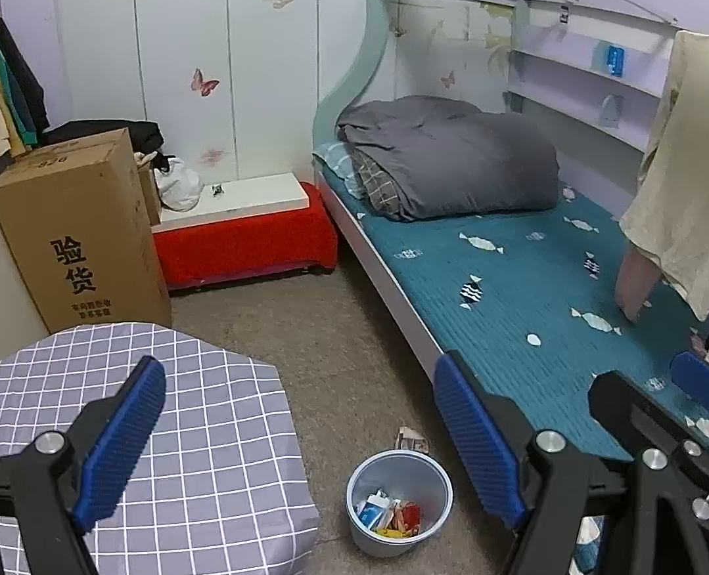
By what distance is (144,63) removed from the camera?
1.321m

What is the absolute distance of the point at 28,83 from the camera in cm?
100.1

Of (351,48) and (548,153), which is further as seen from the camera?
(351,48)

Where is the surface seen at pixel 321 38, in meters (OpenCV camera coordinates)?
(-0.115, -1.090, 1.530)

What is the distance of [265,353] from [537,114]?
6.044ft

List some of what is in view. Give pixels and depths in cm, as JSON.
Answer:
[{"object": "bunk bed", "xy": [525, 300], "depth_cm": 112.6}, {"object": "crumpled scrap", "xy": [413, 439], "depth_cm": 122.6}, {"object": "tall cardboard box", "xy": [78, 234], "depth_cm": 100.2}, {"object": "red bench", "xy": [242, 241], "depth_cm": 160.8}, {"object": "pale blue bin", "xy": [398, 503], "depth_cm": 99.9}, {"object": "grey checked cloth", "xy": [207, 470], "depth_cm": 42.3}]

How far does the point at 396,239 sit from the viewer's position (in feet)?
4.472

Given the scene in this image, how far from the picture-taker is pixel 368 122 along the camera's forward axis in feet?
5.346

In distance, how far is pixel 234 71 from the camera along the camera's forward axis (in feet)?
4.898

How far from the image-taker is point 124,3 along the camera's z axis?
1.128 m

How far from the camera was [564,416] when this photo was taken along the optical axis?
2.611 feet

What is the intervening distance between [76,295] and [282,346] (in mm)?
783

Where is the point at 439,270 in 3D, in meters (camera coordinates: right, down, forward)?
(0.265, -0.049, 1.231)

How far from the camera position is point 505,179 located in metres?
1.435

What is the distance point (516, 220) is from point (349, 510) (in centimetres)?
121.9

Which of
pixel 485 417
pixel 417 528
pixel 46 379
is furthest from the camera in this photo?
pixel 417 528

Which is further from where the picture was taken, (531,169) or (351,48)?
(351,48)

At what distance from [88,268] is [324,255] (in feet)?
3.311
